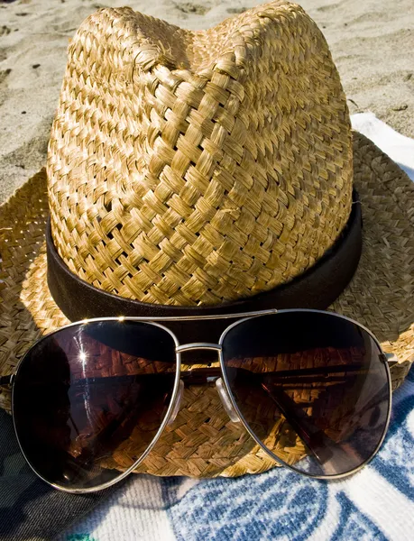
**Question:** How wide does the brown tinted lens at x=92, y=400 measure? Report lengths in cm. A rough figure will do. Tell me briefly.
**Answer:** Something like 6 centimeters.

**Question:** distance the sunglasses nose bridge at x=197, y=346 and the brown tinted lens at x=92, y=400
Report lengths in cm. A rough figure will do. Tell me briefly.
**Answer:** They're about 5 centimeters apart.

